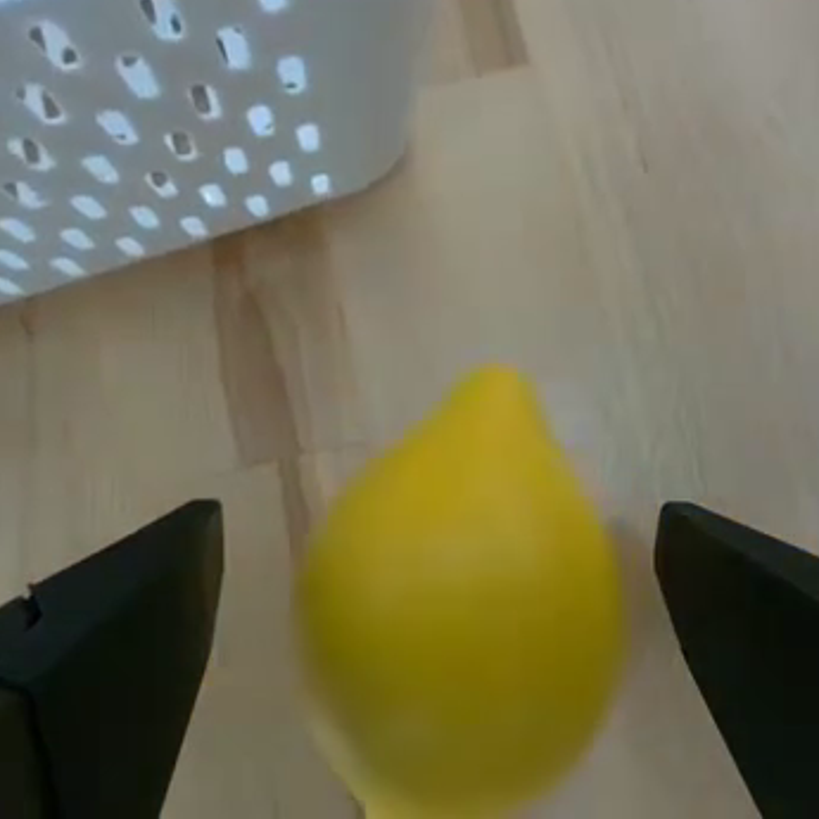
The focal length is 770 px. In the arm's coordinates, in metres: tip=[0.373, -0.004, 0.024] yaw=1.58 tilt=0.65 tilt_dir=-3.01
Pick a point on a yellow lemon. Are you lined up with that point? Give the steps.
Yellow lemon: pixel (461, 592)
Where the gripper would land, going straight down: (443, 536)
Gap right in the picture ≈ 0.002 m
Gap up in the picture ≈ -0.008 m
Picture right, in the arm's axes = (cos(yaw), sin(yaw)) = (cos(1.58), sin(1.58)) = (-0.009, 1.000)
Picture up, in the arm's axes = (-sin(yaw), cos(yaw)) = (-1.000, -0.009)
Move = gap right · picture right + gap up · picture up = 0.002 · (-0.009, 1.000) + (-0.008) · (-1.000, -0.009) = (0.008, 0.002) m
Goal = tip + move = (0.373, -0.004) + (0.008, 0.002) = (0.381, -0.002) m
Length of the move = √(0.008² + 0.002²) = 0.008 m
Lined up (within 0.02 m)? 0.008 < 0.02, so yes
